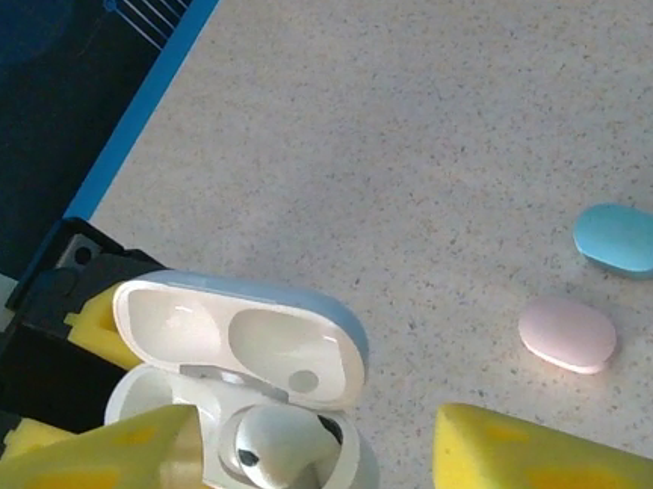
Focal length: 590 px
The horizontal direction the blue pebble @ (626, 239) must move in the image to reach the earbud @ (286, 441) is left.
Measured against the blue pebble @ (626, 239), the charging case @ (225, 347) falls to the left in the image.
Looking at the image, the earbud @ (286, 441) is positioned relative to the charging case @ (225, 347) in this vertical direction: down.
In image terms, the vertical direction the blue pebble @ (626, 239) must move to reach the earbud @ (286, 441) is down.
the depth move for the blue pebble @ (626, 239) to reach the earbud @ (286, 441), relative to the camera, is closer
